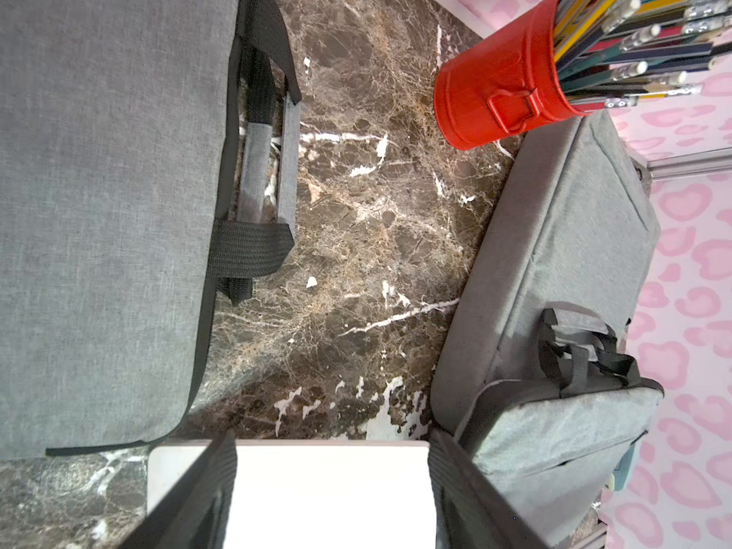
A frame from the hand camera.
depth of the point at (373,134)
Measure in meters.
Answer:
0.295
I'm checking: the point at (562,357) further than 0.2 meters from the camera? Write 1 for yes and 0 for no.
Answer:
1
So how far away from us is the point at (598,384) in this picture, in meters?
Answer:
0.374
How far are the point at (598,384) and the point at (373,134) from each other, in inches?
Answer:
14.0
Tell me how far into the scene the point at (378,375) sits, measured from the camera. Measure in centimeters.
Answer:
32.5
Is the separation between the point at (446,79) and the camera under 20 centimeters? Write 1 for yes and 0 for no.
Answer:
0
